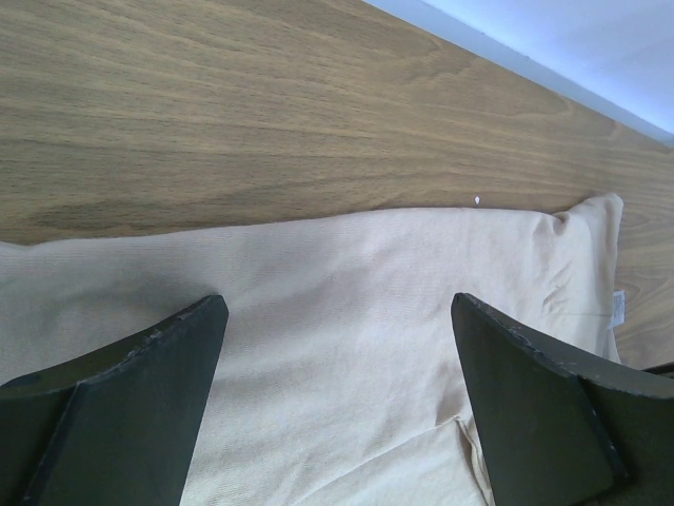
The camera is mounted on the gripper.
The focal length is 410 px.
- Depth to point (575, 102), please.
[A] 12.7 cm [B] 36.3 cm [C] 21.5 cm [D] 7.5 cm
- B
- So how far away from us is point (359, 247) in this picture?
[A] 19.6 cm [B] 10.6 cm
- A
- Could you estimate how far point (239, 401) is from the camera?
[A] 15.6 cm [B] 8.3 cm [C] 29.4 cm [D] 4.4 cm
- A
- I want to know how far point (487, 218) is from the camera.
[A] 37.9 cm [B] 25.4 cm
- B
- Estimate how far from the lens point (16, 132) is.
[A] 7.1 cm [B] 12.1 cm
- B
